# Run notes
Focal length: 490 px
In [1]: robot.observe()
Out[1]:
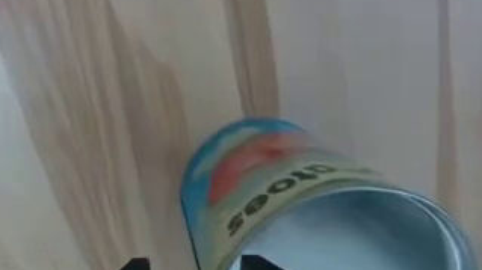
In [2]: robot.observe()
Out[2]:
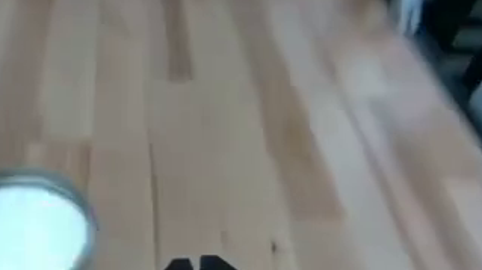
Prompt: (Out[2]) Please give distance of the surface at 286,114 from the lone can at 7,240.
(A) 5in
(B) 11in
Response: (B)

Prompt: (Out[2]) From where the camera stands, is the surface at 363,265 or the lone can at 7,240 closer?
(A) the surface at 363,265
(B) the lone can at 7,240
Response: (B)

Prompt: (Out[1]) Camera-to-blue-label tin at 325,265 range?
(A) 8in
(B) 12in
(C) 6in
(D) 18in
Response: (C)

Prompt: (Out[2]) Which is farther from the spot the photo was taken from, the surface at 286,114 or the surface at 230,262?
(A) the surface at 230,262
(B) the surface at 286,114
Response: (B)

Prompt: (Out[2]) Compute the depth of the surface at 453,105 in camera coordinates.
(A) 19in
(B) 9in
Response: (A)

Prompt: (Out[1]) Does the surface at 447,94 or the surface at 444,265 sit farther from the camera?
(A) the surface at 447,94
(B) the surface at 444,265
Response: (A)

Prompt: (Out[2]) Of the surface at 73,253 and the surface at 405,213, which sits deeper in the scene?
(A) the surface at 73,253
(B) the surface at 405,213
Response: (B)

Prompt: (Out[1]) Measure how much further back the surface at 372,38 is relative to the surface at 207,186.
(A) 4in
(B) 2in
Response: (B)

